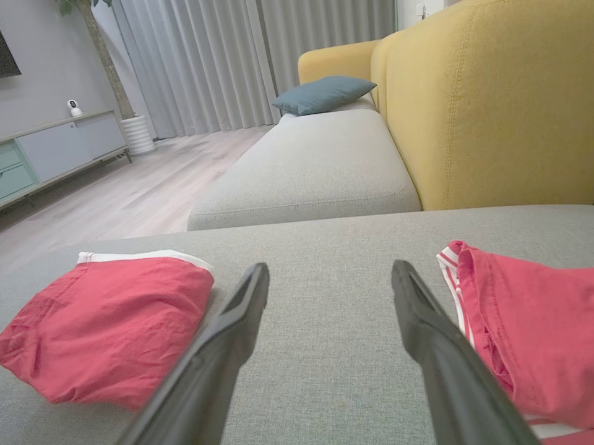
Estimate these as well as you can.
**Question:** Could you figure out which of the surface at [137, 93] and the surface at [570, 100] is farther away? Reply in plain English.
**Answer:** The surface at [137, 93] is further.

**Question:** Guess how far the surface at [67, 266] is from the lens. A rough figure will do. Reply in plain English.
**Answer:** I'd say 53 cm.

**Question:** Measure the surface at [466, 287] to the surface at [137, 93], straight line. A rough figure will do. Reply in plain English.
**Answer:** ~441 cm

